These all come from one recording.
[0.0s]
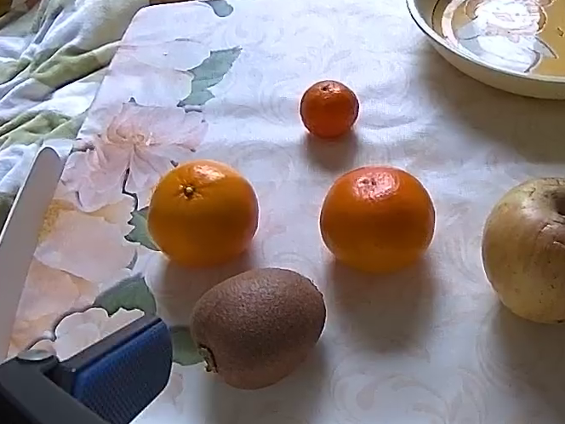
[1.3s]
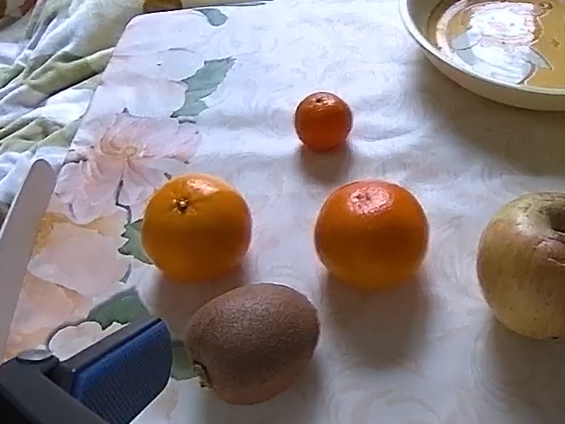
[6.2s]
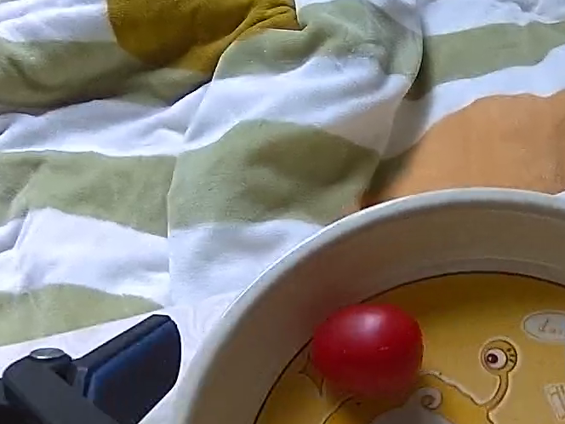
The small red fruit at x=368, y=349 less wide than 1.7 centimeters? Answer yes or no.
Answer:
no
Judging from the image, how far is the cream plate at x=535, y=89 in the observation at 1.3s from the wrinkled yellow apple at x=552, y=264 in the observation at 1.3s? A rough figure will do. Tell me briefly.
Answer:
About 14 centimeters apart.
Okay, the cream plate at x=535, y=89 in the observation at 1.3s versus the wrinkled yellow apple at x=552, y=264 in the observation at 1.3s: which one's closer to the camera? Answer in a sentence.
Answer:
The wrinkled yellow apple is in front.
